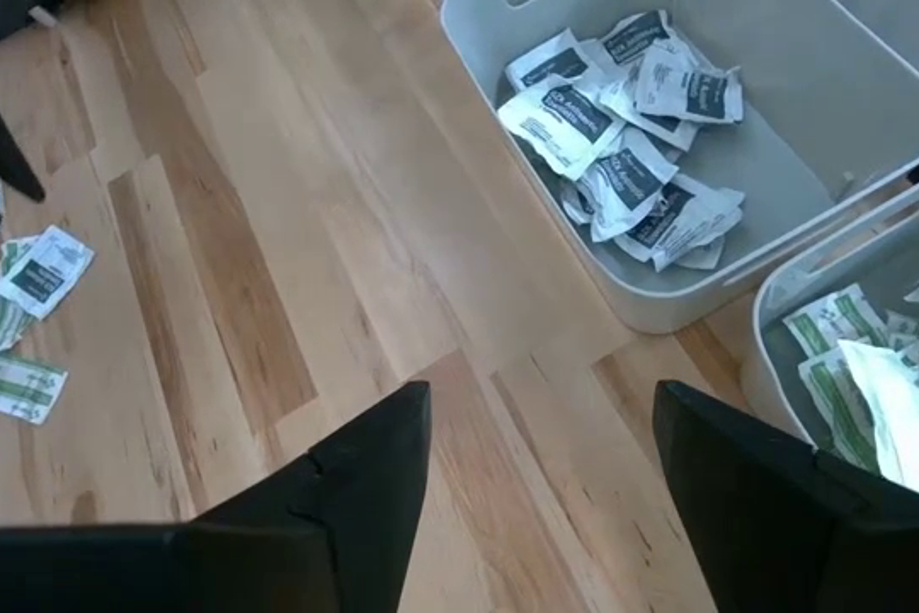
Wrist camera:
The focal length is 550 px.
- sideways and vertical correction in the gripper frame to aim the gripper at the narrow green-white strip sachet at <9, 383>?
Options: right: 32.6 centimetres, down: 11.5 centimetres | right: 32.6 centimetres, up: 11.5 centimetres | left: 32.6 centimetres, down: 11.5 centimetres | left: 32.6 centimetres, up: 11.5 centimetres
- left: 32.6 centimetres, down: 11.5 centimetres
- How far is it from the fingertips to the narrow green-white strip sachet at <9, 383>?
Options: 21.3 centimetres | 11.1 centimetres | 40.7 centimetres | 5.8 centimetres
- 40.7 centimetres
